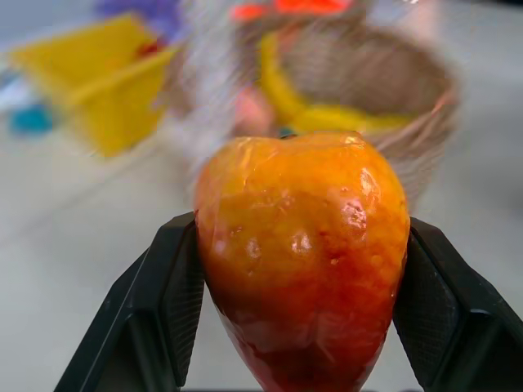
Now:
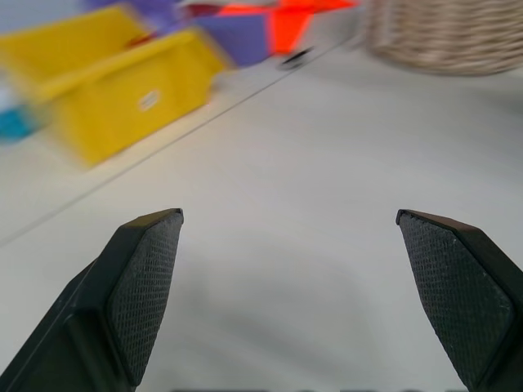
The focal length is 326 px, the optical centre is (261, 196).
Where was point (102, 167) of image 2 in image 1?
[116, 160]
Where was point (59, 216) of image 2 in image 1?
[82, 201]
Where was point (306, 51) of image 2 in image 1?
hidden
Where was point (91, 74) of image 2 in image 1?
[111, 84]
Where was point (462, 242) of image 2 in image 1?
on the gripper
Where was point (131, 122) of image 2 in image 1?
[142, 122]
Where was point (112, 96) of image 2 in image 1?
[126, 101]
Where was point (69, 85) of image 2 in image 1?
[93, 93]
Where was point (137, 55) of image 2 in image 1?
[149, 67]
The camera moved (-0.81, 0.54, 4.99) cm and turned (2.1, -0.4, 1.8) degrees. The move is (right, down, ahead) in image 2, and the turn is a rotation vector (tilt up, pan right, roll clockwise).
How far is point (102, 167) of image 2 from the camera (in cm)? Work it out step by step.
Same point in image 1: (116, 160)
Lens distortion: small
With the camera's turn undone = (116, 160) rotated by (-2.1, 0.4, -1.8) degrees = (118, 177)
Disparity in x = 118 − 102 = 16 px
Pixels from centre = 118 − 261 = -143 px
Depth = (focal length × move right − pixels from centre × move ahead) / disparity = (326 × (-0.81) − (-143) × 4.99) / 16 = (-264.06 − (-713.57)) / 16 = 449.51 / 16 = 28.1 cm
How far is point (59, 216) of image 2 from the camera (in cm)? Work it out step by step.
Same point in image 1: (82, 201)
Lens distortion: small
With the camera's turn undone = (82, 201) rotated by (-2.1, 0.4, -1.8) degrees = (85, 218)
Disparity in x = 85 − 59 = 26 px
Pixels from centre = 85 − 261 = -176 px
Depth = (focal length × move right − pixels from centre × move ahead) / disparity = (326 × (-0.81) − (-176) × 4.99) / 26 = (-264.06 − (-878.24)) / 26 = 614.18 / 26 = 23.6 cm
